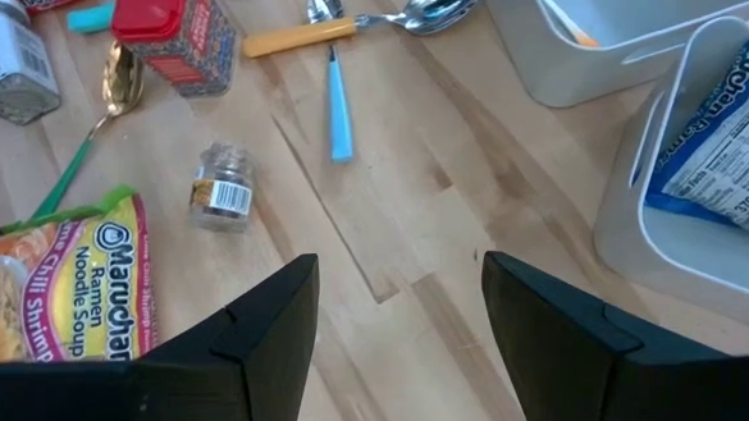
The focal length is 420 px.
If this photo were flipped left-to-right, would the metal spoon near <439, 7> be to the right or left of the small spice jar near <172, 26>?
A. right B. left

B

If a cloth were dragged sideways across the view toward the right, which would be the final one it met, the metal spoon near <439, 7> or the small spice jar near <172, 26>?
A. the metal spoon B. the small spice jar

A

